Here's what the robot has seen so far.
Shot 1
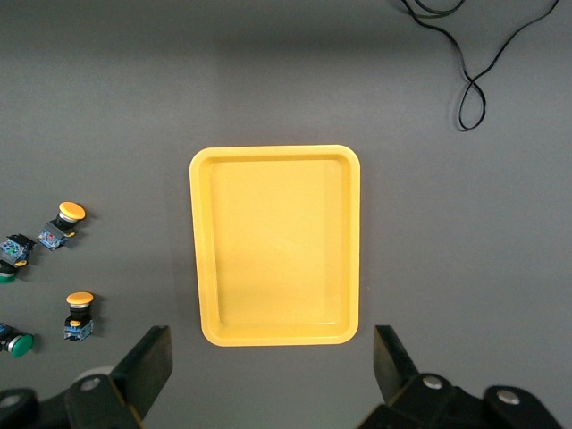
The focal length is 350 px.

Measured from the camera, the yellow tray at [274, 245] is 59 cm away.
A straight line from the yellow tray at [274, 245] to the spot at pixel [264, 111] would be 22 cm long.
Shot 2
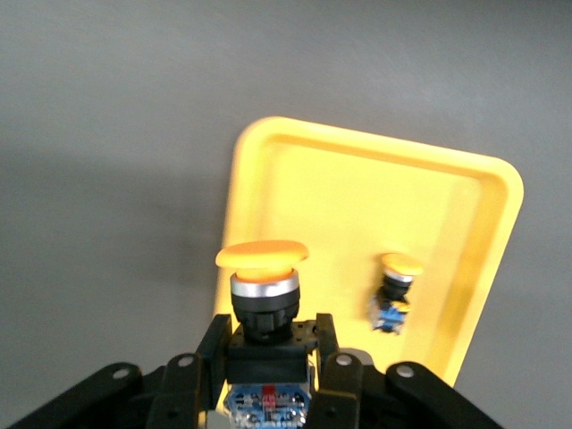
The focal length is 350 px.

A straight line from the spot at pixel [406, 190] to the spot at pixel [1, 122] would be 41 cm long.
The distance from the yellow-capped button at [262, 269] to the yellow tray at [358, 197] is 23 cm.
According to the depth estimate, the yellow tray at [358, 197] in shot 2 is 35 cm from the camera.
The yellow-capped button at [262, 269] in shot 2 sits 14 cm from the camera.
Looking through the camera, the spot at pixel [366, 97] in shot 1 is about 54 cm away.
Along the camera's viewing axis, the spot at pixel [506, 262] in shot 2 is 37 cm out.
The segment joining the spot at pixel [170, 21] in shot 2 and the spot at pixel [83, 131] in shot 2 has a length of 14 cm.
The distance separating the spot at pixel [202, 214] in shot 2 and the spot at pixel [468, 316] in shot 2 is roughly 29 cm.
